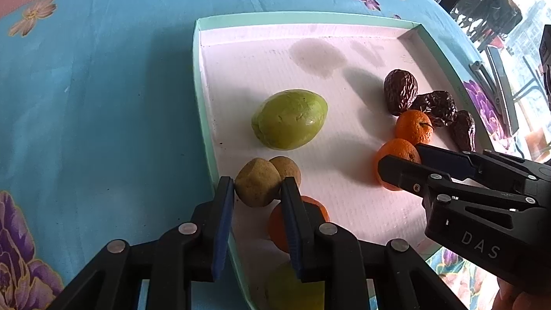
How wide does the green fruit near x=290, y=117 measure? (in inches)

1.9in, roughly.

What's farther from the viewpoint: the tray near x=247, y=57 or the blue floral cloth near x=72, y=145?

The tray is further.

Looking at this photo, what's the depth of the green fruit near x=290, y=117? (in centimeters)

Approximately 14.0cm.

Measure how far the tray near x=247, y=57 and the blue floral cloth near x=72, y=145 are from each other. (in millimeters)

Around 165mm.

